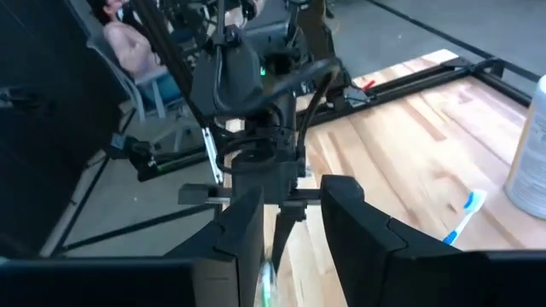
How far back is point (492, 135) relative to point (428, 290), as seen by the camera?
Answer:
0.54 metres
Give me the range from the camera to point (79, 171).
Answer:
2.62 metres
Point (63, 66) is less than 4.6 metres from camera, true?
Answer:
yes
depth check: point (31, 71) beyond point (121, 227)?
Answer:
yes
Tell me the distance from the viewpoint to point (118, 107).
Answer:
3.56 metres
